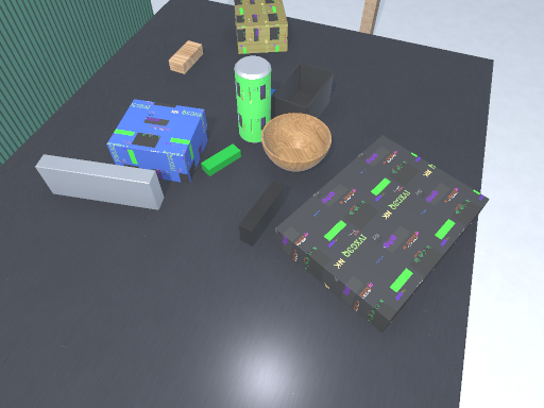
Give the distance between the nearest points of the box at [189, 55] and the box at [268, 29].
7.1 cm
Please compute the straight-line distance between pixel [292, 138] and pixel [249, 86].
12.1 cm
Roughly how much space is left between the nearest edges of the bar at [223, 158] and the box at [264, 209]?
9.5 cm
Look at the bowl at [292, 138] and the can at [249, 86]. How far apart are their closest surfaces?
1.1 cm
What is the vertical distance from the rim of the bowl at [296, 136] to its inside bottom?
4.9 cm
